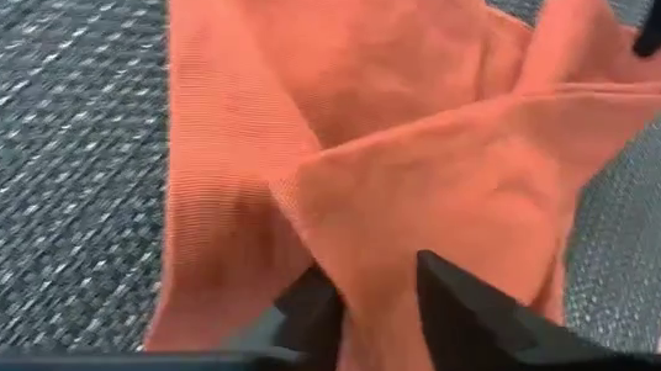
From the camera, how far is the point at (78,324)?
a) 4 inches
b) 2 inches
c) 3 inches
a

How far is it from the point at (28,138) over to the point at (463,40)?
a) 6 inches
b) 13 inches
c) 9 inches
a

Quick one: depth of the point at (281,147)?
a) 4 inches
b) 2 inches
a

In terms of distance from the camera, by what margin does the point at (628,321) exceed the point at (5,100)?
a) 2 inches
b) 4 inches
b

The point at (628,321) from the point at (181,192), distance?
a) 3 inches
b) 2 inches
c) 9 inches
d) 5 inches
c

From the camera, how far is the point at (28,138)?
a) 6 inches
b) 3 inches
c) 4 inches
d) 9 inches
c

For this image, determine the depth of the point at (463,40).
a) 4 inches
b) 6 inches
b

